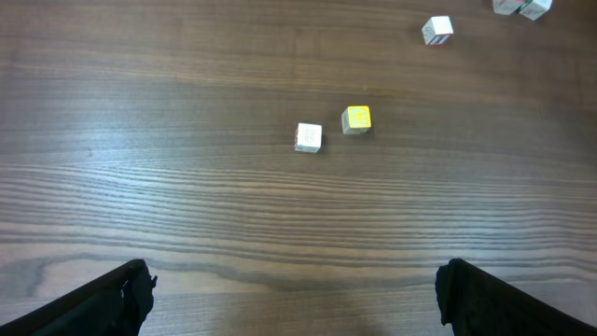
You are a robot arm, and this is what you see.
From the end effector fingertips to the yellow cube it is 33.1 centimeters.
